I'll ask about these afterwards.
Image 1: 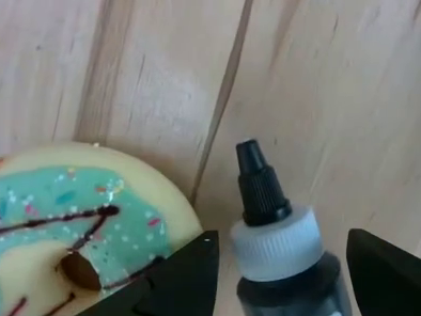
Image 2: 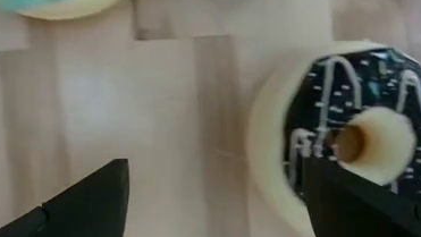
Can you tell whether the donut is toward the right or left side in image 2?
right
